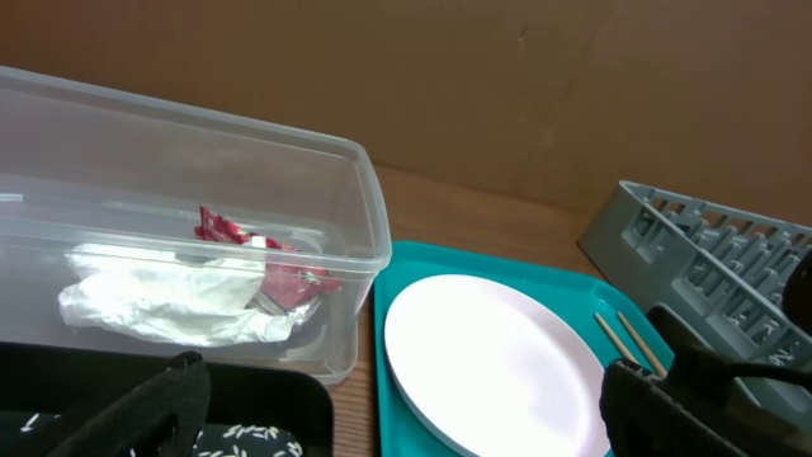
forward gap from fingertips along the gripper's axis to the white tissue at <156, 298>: 13.2 centimeters
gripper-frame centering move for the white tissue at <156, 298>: left: 15.1 centimeters, down: 7.4 centimeters
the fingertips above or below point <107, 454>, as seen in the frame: above
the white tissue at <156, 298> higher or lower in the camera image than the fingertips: higher
